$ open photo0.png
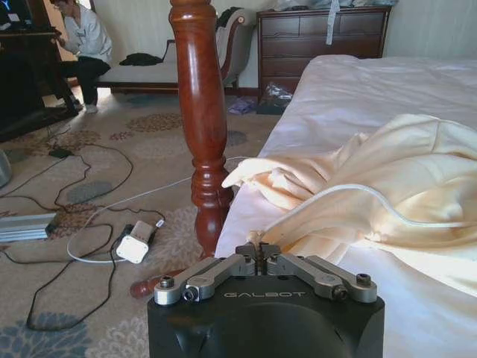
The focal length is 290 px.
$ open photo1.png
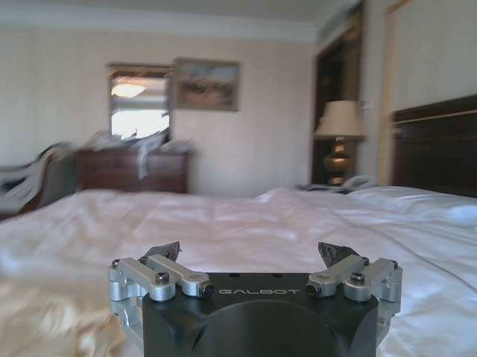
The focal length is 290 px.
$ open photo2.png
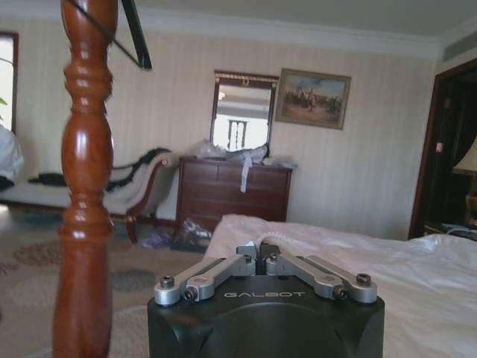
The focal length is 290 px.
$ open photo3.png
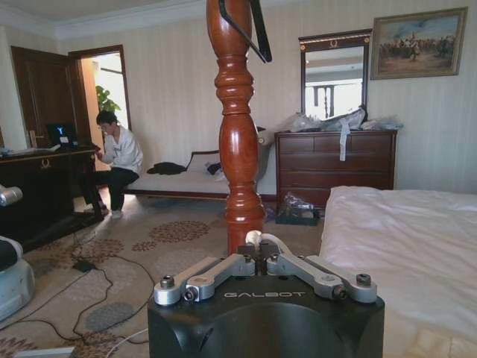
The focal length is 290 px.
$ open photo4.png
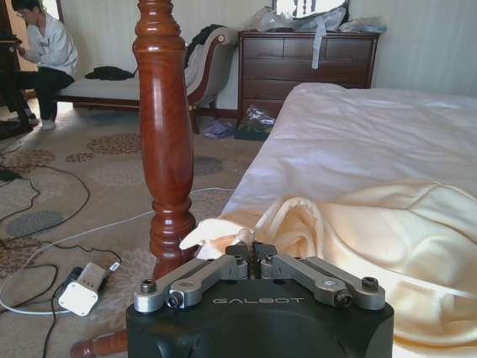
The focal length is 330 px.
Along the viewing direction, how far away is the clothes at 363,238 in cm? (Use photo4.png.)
27.0 cm
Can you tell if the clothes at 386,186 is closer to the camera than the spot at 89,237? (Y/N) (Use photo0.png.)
Y
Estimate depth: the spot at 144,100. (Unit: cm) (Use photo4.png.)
55.6 cm
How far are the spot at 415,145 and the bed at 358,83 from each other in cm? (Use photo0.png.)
73.4 cm
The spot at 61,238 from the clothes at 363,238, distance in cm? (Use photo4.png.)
149.6 cm
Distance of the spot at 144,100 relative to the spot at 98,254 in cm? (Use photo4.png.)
101.1 cm
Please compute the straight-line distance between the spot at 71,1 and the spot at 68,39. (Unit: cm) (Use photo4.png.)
80.7 cm
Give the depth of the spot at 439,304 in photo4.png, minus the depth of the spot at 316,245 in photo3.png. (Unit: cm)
-216.4 cm
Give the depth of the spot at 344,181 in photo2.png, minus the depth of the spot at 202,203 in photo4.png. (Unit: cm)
171.2 cm
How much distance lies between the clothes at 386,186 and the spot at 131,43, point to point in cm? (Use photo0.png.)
411.2 cm
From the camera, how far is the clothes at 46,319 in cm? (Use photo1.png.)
42.1 cm
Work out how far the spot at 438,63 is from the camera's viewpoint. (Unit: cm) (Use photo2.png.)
333.9 cm
